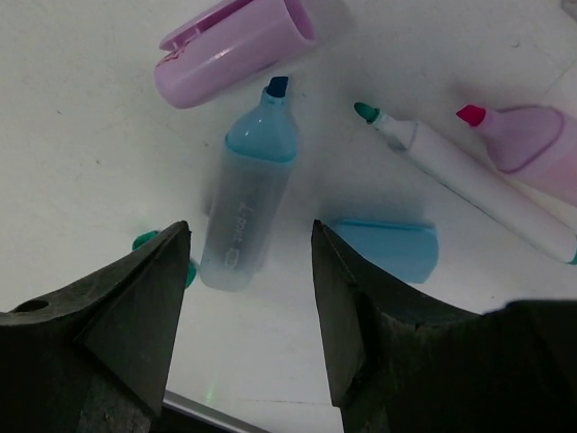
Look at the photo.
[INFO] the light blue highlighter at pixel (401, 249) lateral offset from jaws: 5.6 cm to the right
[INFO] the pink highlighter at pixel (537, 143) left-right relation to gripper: right
